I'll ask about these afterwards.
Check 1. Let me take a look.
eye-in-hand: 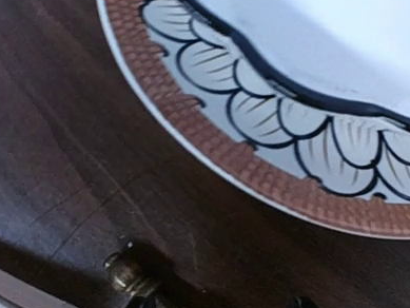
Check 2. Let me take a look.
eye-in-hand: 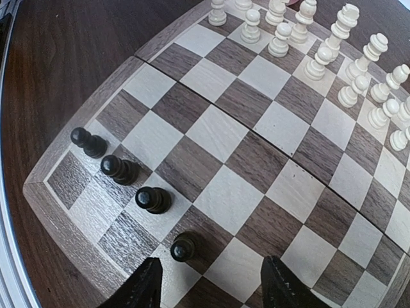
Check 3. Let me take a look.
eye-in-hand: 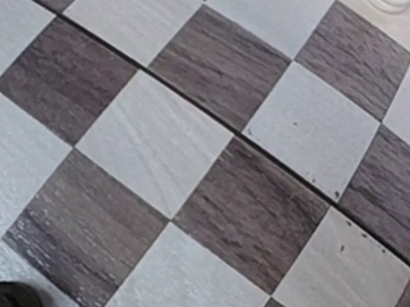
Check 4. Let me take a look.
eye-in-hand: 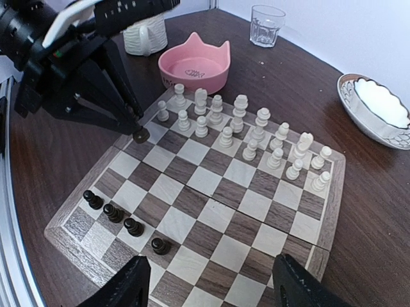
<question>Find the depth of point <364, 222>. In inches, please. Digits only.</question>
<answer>9.2</answer>
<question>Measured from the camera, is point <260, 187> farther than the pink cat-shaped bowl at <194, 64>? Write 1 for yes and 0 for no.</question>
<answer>0</answer>
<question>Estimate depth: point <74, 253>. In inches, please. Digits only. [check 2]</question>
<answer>4.5</answer>
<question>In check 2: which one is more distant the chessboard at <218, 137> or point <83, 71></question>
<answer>point <83, 71></answer>
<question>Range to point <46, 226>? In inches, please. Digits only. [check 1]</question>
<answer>5.2</answer>
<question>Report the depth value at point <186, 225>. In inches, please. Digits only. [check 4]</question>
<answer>8.2</answer>
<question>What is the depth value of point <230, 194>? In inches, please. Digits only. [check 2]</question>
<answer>4.9</answer>
